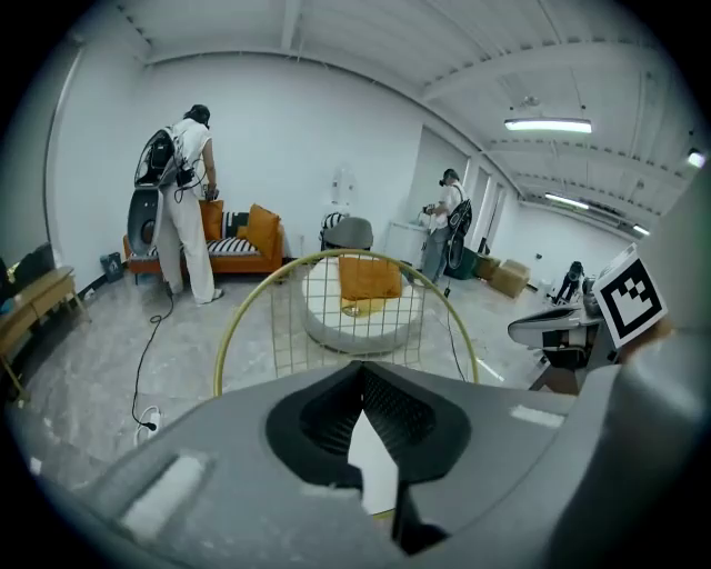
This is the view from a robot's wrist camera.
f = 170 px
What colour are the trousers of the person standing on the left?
White or off-white
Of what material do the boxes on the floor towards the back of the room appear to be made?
Cardboard
Work out how far the spot at (286,186) is from the camera's viewpoint. No need to be exact.
roughly 1.8 m
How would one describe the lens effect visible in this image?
The image shows strong fisheye distortion, with curved lines and dark corners.
Could you check which is nearer to the camera, the spot at (413,282) or the spot at pixel (228,239)?
the spot at pixel (228,239)
